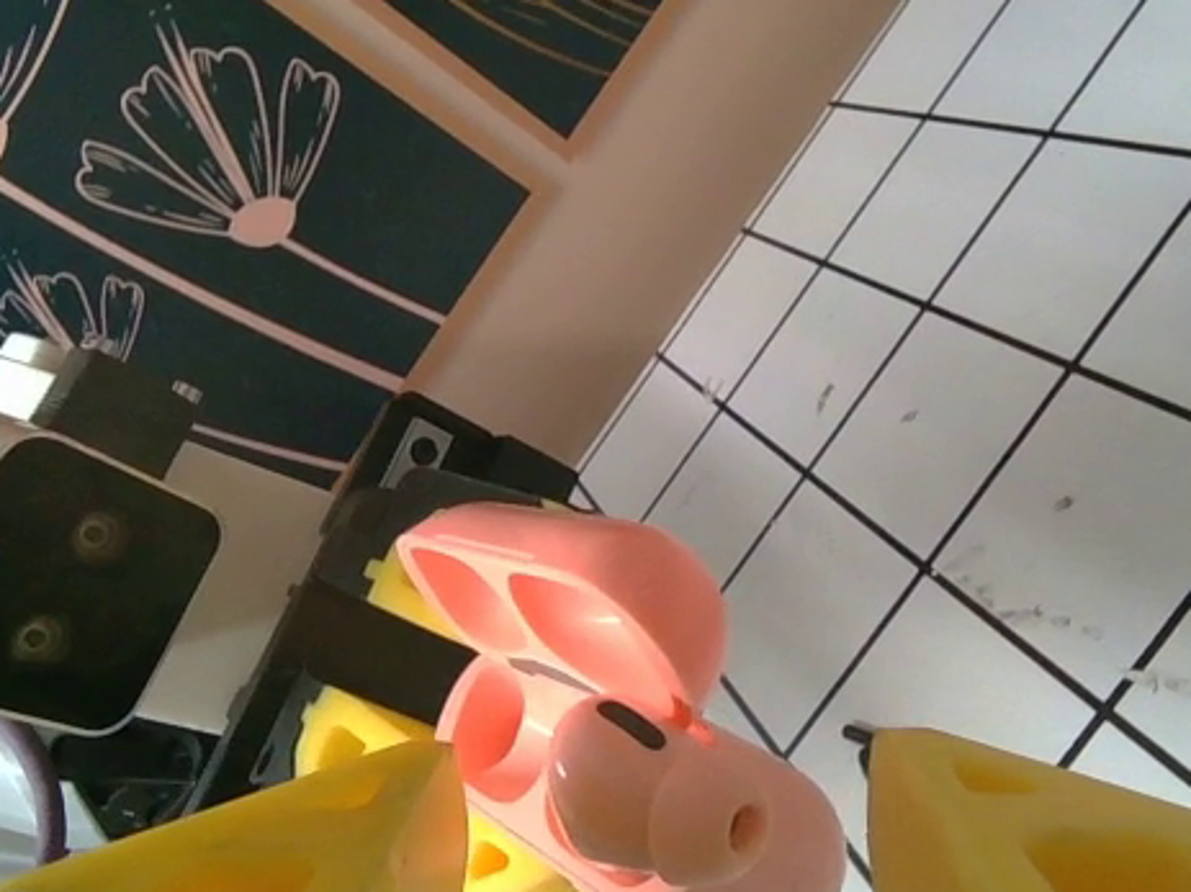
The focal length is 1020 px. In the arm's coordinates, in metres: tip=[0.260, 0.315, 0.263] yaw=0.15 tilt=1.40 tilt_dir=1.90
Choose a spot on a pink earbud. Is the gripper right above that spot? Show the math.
Pink earbud: at (659, 800)
Going straight down, the gripper lands at: (679, 794)
Offset right in the picture ≈ -0.003 m
Offset up in the picture ≈ 0.000 m
Picture right, in the arm's axes = (cos(yaw), sin(yaw)) = (cos(0.15), sin(0.15)) = (0.989, 0.149)
Picture up, in the arm's axes = (-sin(yaw), cos(yaw)) = (-0.149, 0.989)
Move = offset right × picture right + offset up × picture up = -0.003 × (0.989, 0.149) + 0.000 × (-0.149, 0.989) = (-0.003, 0.000) m
Target = tip + move = (0.260, 0.315) + (-0.003, 0.000) = (0.257, 0.315) m
Length of the move = √((-0.003)² + 0.000²) = 0.003 m
Lined up (within 0.02 m)? 0.003 < 0.02, so yes
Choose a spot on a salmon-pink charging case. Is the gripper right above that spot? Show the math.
Salmon-pink charging case: at (574, 595)
Going straight down, the gripper lands at: (679, 794)
Offset right in the picture ≈ -0.007 m
Offset up in the picture ≈ 0.023 m
Picture right, in the arm's axes = (cos(yaw), sin(yaw)) = (cos(0.15), sin(0.15)) = (0.989, 0.149)
Picture up, in the arm's axes = (-sin(yaw), cos(yaw)) = (-0.149, 0.989)
Move = offset right × picture right + offset up × picture up = -0.007 × (0.989, 0.149) + 0.023 × (-0.149, 0.989) = (-0.010, 0.022) m
Target = tip + move = (0.260, 0.315) + (-0.010, 0.022) = (0.250, 0.337) m
Length of the move = √((-0.010)² + 0.022²) = 0.024 m
Lined up (within 0.02 m)? 0.024 ≥ 0.02, so no
